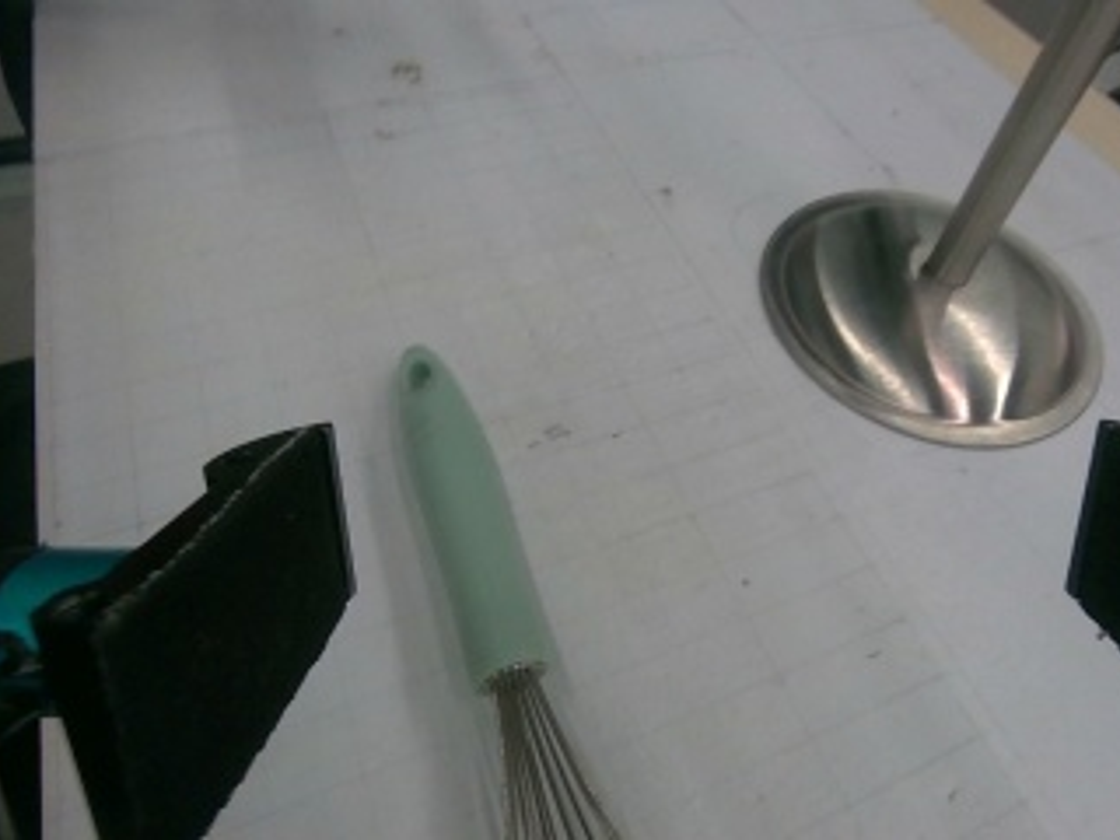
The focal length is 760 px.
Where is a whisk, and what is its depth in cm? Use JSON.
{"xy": [551, 803], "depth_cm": 20.2}
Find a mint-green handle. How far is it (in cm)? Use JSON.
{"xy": [460, 488], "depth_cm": 22.9}
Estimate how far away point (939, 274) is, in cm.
31.1
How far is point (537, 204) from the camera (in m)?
0.343
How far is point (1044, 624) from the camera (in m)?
0.246
